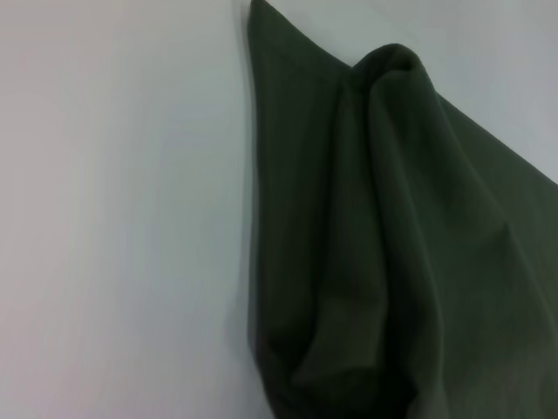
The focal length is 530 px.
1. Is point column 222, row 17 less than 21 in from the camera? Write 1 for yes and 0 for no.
1
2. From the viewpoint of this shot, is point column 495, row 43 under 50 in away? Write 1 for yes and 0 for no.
1
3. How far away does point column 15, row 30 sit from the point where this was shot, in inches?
approximately 7.3 in
